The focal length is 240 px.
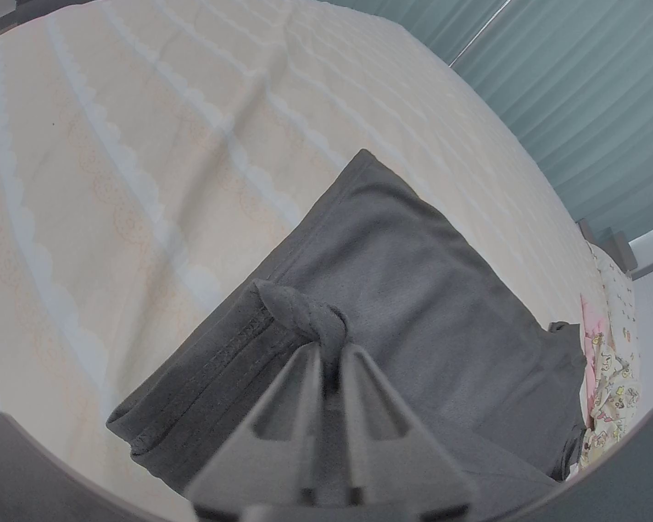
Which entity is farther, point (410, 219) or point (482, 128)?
point (482, 128)

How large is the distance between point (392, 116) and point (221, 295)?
0.994 ft

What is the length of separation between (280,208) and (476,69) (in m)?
1.494

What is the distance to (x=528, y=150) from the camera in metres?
1.039

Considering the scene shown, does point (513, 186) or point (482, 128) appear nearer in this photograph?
point (513, 186)

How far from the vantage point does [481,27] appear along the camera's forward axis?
28.51 inches

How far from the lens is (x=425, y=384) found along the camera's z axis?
6.13 inches

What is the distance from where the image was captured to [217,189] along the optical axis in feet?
0.467

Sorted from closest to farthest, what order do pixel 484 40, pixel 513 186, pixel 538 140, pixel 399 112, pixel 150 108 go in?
pixel 150 108 < pixel 399 112 < pixel 513 186 < pixel 484 40 < pixel 538 140

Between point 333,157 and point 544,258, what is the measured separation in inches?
19.31

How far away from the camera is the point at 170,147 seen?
134mm

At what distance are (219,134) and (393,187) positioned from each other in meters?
0.150

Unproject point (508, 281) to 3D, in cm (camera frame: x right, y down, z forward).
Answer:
(23.9, 3.4, 27.0)

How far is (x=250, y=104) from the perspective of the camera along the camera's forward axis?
0.176m

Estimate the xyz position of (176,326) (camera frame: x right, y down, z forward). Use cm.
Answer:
(-7.6, 3.5, 11.0)

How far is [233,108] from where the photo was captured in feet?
0.543

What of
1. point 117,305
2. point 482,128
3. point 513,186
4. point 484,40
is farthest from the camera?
point 484,40

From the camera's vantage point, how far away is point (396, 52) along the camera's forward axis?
18.13 inches

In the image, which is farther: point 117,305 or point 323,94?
point 323,94

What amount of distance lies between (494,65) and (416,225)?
4.677ft

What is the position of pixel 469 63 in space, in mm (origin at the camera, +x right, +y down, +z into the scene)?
(787, -1047, 895)

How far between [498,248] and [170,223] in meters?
0.366

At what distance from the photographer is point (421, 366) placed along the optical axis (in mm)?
162
